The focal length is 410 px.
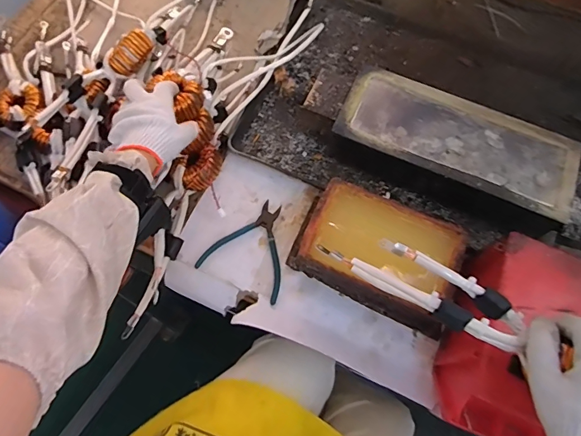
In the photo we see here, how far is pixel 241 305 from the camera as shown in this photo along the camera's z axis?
22.97 inches

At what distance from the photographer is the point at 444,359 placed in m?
0.531

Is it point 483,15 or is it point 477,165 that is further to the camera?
point 483,15

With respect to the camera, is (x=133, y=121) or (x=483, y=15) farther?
(x=483, y=15)

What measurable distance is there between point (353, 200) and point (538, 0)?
681 mm

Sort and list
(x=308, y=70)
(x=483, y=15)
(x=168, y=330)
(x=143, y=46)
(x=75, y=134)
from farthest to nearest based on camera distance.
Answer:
(x=168, y=330) → (x=483, y=15) → (x=308, y=70) → (x=143, y=46) → (x=75, y=134)

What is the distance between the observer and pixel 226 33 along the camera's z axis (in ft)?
2.297

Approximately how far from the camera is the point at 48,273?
31.8 centimetres

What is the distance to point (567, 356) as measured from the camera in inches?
14.78

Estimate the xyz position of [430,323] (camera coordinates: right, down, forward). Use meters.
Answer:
(0.188, 0.141, 0.559)

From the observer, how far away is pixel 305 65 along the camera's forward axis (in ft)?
2.444

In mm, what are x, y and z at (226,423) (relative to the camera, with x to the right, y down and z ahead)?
(-81, 259, 522)

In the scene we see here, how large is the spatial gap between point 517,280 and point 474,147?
207 millimetres

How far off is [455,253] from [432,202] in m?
0.117

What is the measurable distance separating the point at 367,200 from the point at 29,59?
0.626 m

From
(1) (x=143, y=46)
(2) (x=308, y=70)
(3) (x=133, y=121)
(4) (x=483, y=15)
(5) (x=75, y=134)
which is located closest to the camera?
(3) (x=133, y=121)

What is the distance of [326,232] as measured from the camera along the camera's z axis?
55.9cm

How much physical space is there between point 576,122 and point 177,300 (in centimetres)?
107.5

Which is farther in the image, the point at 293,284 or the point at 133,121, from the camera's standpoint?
the point at 293,284

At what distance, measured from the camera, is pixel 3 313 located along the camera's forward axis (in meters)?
0.271

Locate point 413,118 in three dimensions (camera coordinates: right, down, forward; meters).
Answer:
(0.181, -0.147, 0.612)

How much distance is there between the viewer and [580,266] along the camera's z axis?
1.654 ft

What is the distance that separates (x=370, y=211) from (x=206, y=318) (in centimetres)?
82.4
